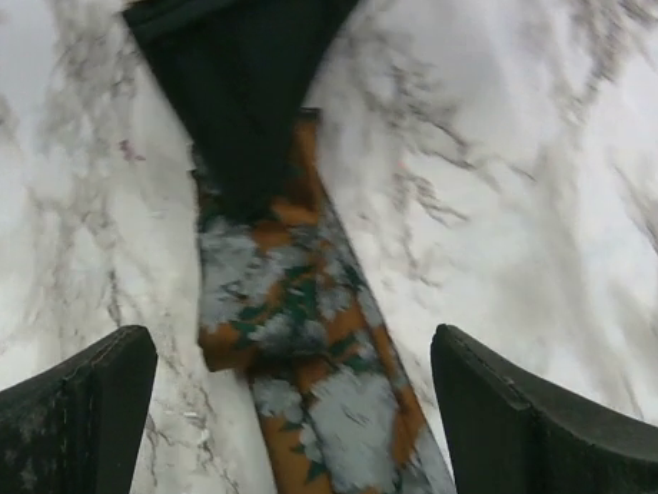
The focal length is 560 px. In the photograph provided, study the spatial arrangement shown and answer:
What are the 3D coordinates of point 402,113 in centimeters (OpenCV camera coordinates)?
(3.3, -6.0, 25.5)

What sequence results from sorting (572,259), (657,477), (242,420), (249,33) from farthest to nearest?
1. (572,259)
2. (242,420)
3. (249,33)
4. (657,477)

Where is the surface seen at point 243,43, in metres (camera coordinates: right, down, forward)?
(-0.027, -0.063, 0.176)

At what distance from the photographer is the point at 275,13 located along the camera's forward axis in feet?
0.57

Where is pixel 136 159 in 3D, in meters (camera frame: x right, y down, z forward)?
(-0.086, -0.039, 0.248)

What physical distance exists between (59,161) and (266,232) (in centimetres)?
11.1

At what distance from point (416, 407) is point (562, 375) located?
0.196 feet

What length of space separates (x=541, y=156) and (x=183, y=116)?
0.509 feet

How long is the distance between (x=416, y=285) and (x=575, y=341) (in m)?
0.07

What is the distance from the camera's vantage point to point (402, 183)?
24.5 centimetres

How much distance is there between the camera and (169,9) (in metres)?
0.16

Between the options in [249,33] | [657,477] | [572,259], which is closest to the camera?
[657,477]

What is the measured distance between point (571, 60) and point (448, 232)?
0.10m

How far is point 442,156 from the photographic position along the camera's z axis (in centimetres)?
24.9

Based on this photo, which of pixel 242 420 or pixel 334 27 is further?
pixel 242 420

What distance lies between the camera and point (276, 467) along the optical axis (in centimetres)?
20.1

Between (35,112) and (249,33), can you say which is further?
(35,112)

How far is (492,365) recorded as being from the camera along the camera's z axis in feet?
0.36

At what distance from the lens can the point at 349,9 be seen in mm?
176

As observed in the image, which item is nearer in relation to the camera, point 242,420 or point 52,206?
point 242,420

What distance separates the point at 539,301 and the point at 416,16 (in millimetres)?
145

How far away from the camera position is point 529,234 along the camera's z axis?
0.780 feet

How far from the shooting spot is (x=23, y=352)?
221 millimetres
